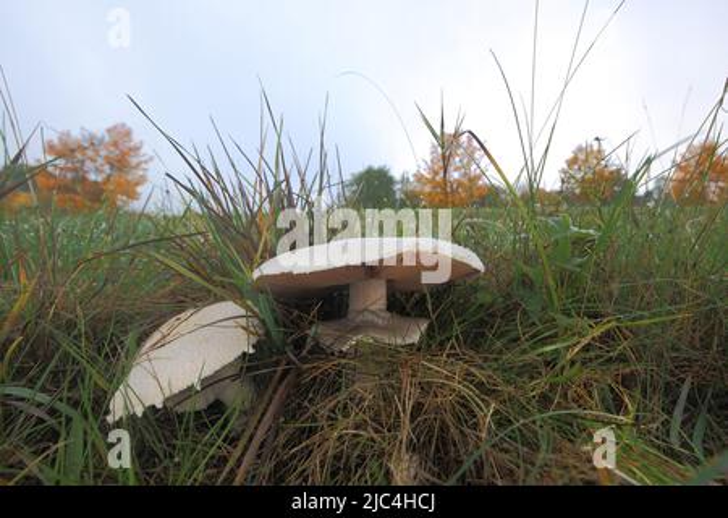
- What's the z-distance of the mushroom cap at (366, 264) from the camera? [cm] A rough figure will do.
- Approximately 36 centimetres.
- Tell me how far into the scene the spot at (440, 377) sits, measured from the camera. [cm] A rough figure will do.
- It's about 34 centimetres away.
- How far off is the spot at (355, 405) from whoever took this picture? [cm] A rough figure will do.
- I'd say 34 centimetres.
